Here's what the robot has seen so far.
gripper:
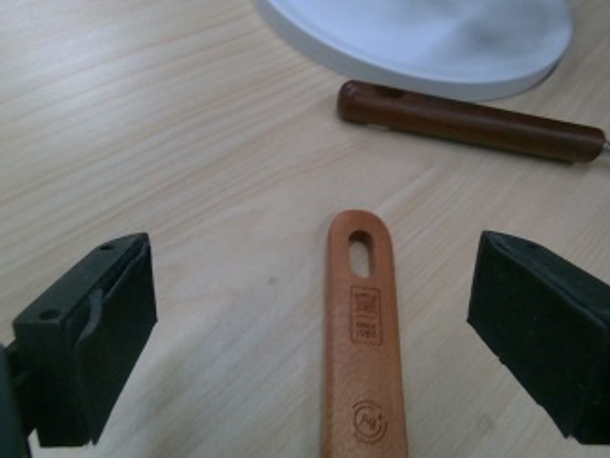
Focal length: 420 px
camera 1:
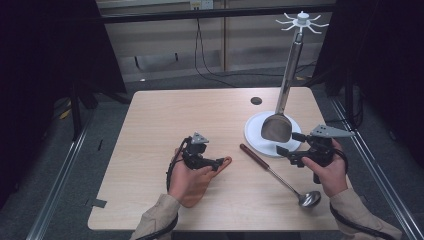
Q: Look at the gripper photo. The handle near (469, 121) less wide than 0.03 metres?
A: yes
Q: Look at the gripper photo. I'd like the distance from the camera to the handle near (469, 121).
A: about 0.193 metres
